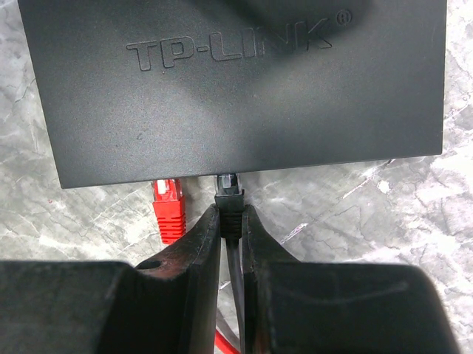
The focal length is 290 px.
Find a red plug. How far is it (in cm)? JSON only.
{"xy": [170, 200], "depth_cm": 13.1}
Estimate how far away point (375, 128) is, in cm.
11.3
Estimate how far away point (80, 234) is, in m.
0.16
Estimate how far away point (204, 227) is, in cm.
10.8
